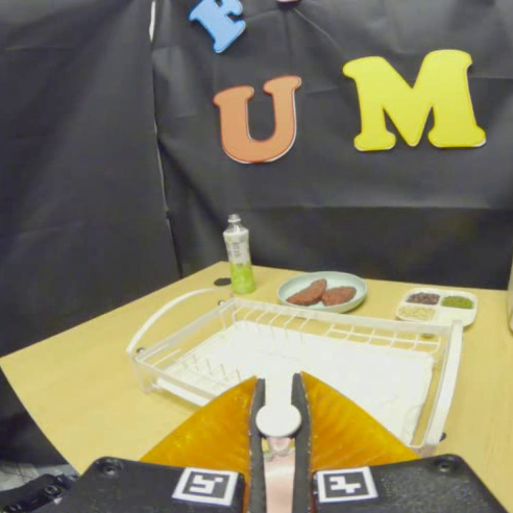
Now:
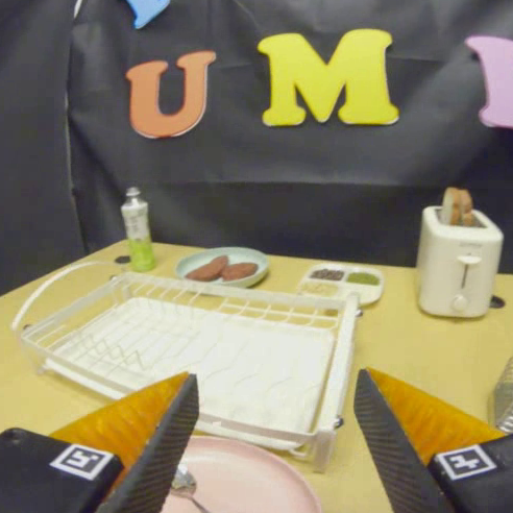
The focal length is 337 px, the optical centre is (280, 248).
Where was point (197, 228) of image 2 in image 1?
[294, 252]
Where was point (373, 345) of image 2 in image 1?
[468, 366]
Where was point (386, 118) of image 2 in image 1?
[474, 140]
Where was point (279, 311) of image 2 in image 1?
[383, 336]
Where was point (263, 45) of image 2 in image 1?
[347, 69]
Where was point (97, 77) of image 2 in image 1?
[183, 102]
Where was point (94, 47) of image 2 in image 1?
[176, 72]
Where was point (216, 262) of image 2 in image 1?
[315, 286]
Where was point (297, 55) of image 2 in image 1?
[383, 79]
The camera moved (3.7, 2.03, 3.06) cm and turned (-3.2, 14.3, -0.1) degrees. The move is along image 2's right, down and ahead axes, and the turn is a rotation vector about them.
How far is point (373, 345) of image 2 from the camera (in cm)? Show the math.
Match in image 1: (468, 366)
Lens distortion: too large to triangulate
Depth by eye ~ 44.8 cm
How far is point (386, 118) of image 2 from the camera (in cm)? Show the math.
Match in image 1: (474, 140)
Lens distortion: too large to triangulate
Depth by eye ~ 73.6 cm
